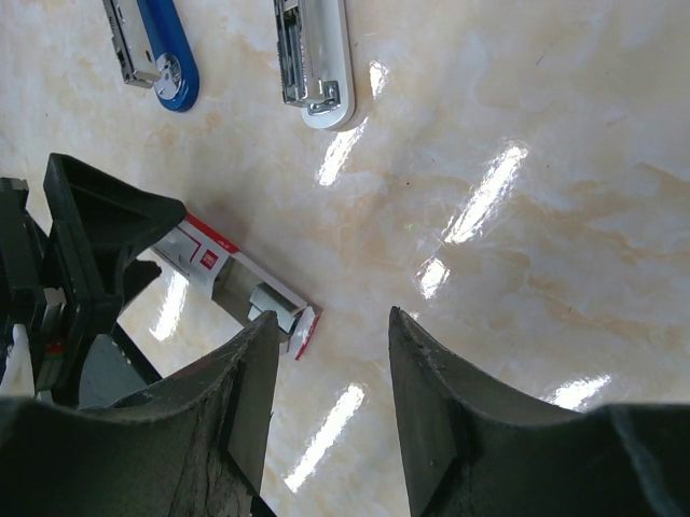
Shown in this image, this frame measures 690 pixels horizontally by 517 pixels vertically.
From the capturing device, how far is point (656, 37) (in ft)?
0.48

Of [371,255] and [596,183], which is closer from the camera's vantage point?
[596,183]

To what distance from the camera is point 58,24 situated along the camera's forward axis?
0.34m

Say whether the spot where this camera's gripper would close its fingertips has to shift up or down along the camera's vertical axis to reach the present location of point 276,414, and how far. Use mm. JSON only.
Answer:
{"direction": "down", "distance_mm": 81}

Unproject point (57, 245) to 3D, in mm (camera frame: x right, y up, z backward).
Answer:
(-123, 7, -178)

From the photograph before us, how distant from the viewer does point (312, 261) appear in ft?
0.80

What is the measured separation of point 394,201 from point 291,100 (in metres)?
0.07

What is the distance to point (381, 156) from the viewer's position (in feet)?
0.69

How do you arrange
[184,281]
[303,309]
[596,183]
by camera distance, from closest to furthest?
[596,183] → [303,309] → [184,281]

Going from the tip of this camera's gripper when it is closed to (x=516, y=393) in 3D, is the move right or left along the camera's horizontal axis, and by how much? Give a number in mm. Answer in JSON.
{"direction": "right", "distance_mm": 37}

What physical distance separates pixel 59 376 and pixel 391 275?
0.16 metres

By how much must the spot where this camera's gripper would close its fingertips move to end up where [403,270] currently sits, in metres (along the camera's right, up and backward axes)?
(0.033, 0.016, -0.064)

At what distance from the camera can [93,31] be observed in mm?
321

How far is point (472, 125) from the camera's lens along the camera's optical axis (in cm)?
18.4

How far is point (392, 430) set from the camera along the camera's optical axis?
0.764 ft

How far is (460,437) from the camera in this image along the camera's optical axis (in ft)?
0.21

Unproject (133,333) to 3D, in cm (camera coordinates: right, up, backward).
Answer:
(-18.2, -6.1, -36.1)

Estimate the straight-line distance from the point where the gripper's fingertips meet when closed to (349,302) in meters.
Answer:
0.09

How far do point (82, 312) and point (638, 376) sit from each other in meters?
0.22

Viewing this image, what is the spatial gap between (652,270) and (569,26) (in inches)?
3.86

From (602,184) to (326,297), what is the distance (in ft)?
0.48

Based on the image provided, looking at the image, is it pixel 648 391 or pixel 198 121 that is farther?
pixel 198 121

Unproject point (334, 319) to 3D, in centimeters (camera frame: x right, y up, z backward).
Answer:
(-0.6, -3.3, -24.2)

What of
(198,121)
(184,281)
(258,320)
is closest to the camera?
(258,320)

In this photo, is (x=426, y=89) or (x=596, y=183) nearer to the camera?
(x=596, y=183)

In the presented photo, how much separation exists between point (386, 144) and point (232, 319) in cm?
16.0

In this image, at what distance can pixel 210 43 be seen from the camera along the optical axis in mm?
258
